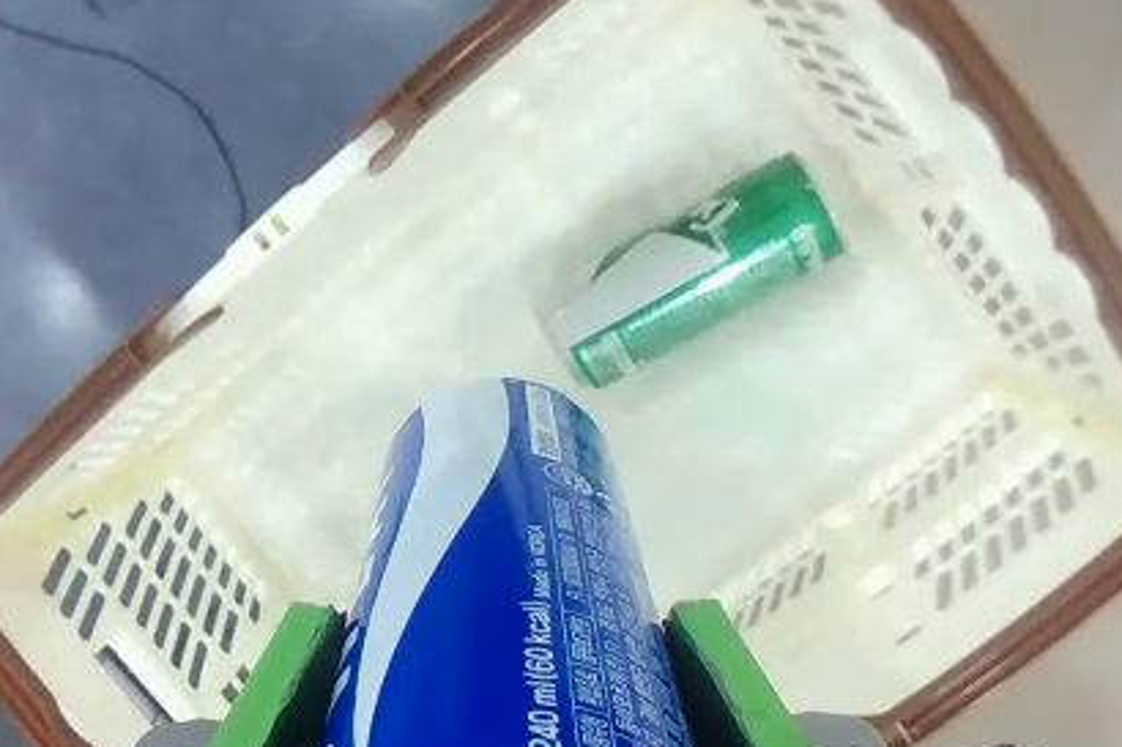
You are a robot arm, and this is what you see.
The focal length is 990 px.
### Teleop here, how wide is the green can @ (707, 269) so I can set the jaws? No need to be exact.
5 centimeters.

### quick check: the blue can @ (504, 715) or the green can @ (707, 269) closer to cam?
The blue can.

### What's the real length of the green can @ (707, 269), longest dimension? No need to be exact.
13 centimeters.

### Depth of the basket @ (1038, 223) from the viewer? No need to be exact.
24 centimeters.

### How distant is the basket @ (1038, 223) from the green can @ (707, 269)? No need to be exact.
17 centimeters.

